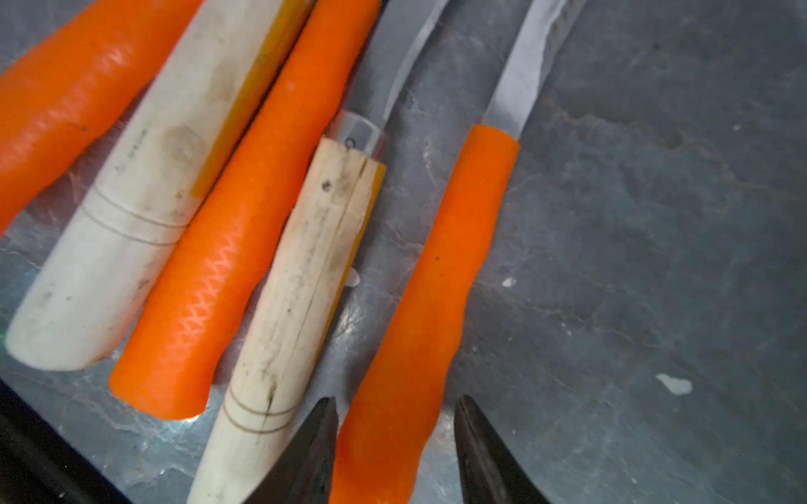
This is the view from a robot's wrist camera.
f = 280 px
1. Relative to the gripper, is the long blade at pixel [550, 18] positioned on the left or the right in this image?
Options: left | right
right
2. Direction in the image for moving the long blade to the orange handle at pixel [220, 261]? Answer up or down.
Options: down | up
down
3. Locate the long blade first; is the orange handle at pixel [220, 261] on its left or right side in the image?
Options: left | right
left
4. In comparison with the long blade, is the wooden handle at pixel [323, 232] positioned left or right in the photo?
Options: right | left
left
